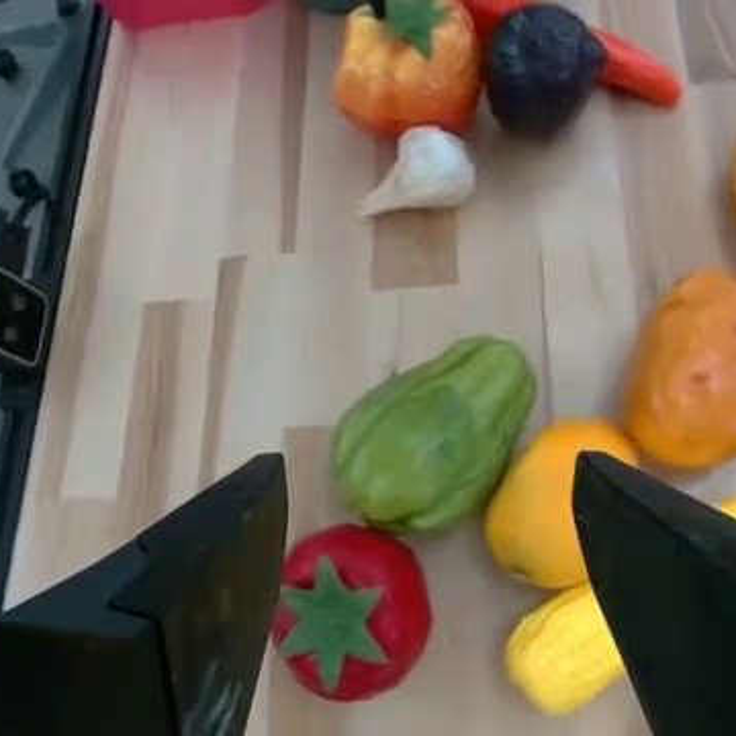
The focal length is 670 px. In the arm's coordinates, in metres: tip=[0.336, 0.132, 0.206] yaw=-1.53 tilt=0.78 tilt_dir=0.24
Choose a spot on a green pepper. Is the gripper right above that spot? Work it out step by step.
Green pepper: at (436, 434)
Where the gripper would land: (481, 590)
Gap right in the picture ≈ -0.013 m
Gap up in the picture ≈ 0.057 m
Picture right, in the arm's axes = (cos(yaw), sin(yaw)) = (cos(-1.53), sin(-1.53)) = (0.041, -0.999)
Picture up, in the arm's axes = (-sin(yaw), cos(yaw)) = (0.999, 0.041)
Move = gap right × picture right + gap up × picture up = -0.013 × (0.041, -0.999) + 0.057 × (0.999, 0.041) = (0.056, 0.015) m
New position = tip + move = (0.336, 0.132) + (0.056, 0.015) = (0.392, 0.147) m
Length of the move = √(0.056² + 0.015²) = 0.058 m
Lined up (within 0.02 m)? 0.058 ≥ 0.02, so no
